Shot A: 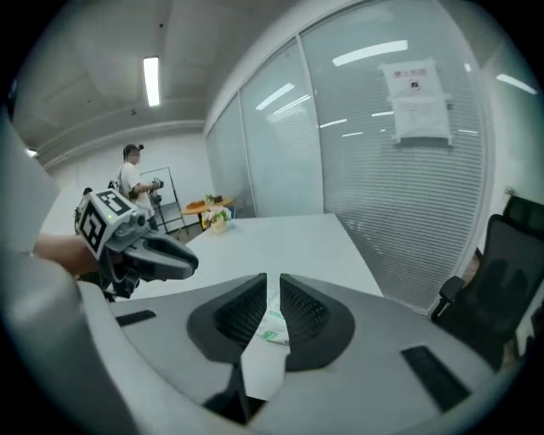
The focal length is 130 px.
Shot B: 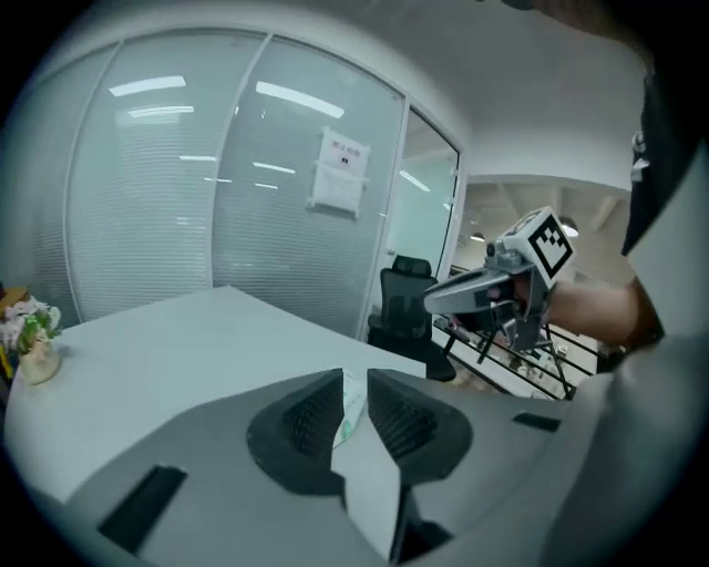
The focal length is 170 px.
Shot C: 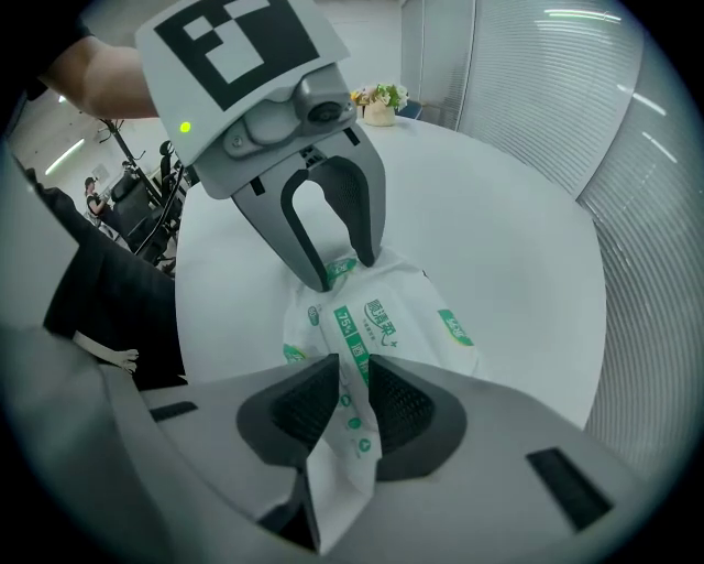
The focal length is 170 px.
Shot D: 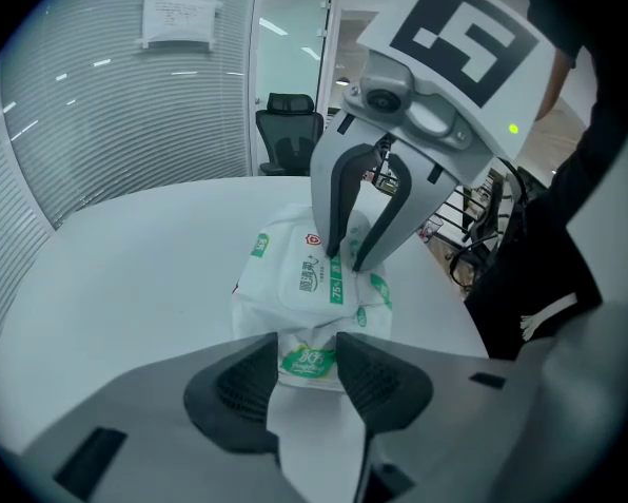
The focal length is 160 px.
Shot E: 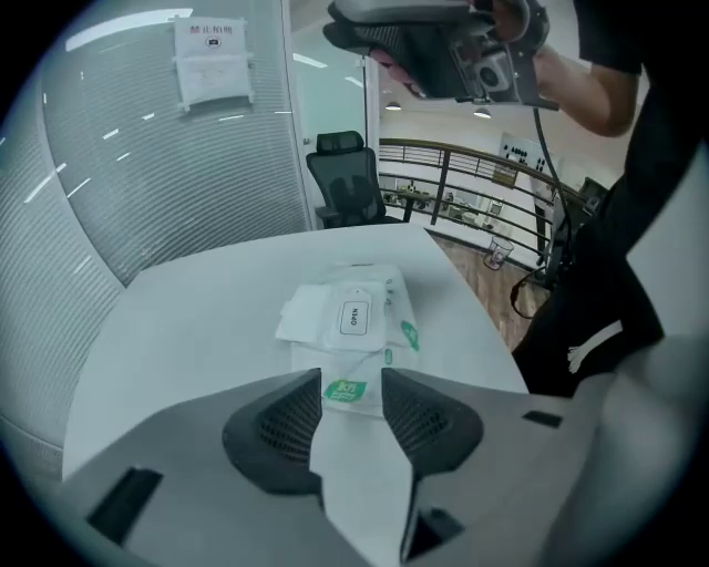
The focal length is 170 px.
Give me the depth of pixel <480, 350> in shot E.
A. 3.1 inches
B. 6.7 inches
B
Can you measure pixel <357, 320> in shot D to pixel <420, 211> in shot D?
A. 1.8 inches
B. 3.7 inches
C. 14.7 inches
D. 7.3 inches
B
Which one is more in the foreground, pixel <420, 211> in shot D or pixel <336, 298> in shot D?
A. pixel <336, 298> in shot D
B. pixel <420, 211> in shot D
B
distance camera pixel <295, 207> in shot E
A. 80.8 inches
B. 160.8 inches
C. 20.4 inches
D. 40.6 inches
D
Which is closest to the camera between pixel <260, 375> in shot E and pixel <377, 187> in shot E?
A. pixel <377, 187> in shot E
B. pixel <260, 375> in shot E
B
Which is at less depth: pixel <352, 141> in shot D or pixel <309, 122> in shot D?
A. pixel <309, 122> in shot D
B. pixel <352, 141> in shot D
B
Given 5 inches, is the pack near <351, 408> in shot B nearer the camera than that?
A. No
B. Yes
A
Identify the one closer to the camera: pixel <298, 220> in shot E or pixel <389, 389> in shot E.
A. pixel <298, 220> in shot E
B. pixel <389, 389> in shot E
B
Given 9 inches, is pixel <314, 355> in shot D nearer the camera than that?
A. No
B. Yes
B
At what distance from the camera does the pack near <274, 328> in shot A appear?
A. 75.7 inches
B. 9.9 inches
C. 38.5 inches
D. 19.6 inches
B
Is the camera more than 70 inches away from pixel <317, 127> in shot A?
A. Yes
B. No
B
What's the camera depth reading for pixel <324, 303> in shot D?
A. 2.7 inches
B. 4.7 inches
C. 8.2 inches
B
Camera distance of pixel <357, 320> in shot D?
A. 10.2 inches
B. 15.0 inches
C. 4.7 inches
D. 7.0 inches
C
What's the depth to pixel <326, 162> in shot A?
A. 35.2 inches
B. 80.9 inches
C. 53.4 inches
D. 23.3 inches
A
